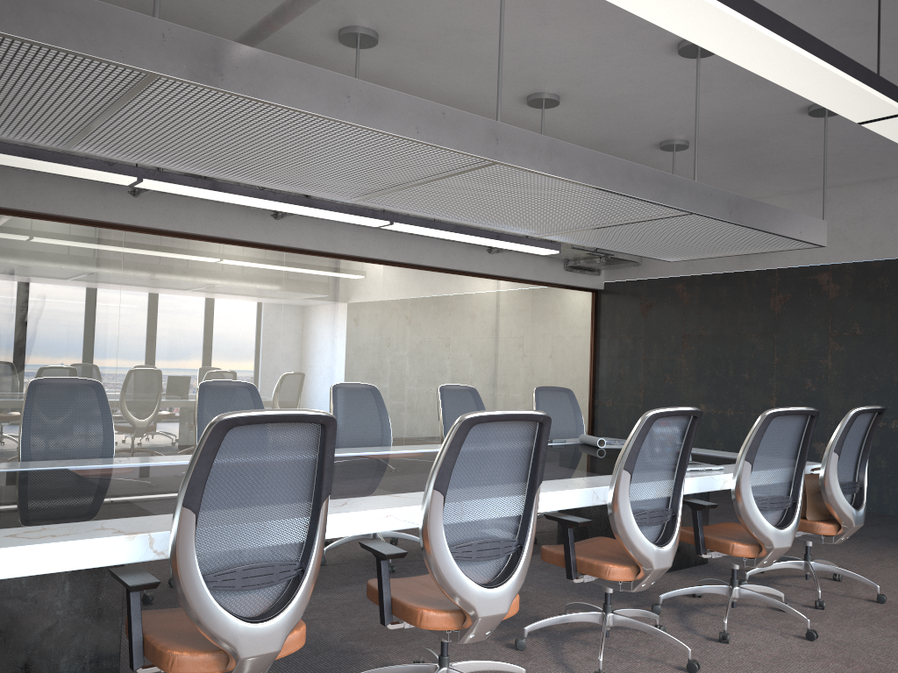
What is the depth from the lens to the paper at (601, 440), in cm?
590.5
